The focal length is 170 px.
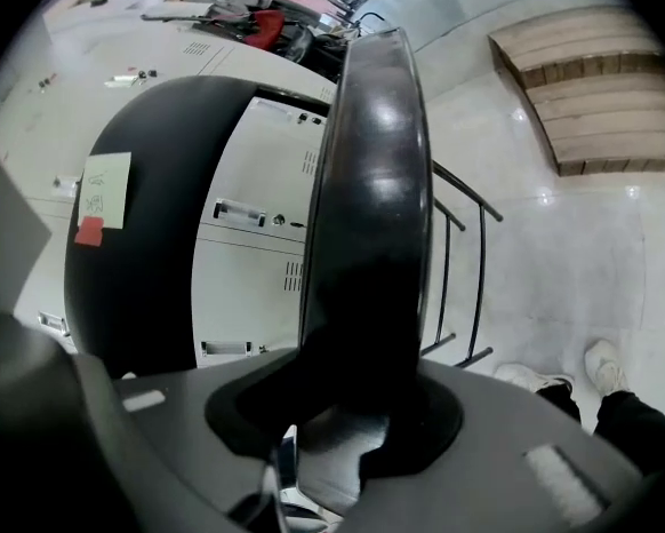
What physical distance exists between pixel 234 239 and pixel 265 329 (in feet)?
0.662

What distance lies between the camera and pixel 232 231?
315 millimetres

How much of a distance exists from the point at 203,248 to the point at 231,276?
2.97 inches

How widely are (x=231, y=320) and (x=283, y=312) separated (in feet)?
0.372

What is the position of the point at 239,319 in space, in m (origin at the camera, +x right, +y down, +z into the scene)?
(-0.192, 0.110, 0.325)

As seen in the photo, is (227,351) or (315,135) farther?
(315,135)

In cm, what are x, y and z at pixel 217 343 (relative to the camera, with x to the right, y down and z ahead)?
(-23.5, 15.8, 30.1)

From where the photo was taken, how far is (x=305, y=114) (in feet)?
1.244

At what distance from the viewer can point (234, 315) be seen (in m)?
0.320

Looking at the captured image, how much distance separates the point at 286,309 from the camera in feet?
1.241

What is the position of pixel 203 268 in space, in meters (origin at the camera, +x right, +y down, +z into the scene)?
(-0.247, 0.004, 0.289)

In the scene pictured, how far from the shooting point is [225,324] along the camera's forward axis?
0.311 metres

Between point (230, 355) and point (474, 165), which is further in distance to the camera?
point (474, 165)

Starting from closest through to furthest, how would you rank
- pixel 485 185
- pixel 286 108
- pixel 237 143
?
pixel 237 143 < pixel 286 108 < pixel 485 185

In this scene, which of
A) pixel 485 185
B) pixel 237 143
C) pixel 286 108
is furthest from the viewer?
pixel 485 185

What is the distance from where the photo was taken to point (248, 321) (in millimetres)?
335

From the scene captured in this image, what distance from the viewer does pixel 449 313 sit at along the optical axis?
61.4cm

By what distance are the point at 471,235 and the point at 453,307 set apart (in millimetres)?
300

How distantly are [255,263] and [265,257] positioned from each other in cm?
2.5

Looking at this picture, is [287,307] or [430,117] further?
[430,117]

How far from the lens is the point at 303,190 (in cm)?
39.2

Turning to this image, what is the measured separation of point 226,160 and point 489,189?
0.893 metres

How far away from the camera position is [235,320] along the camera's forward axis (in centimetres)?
32.2
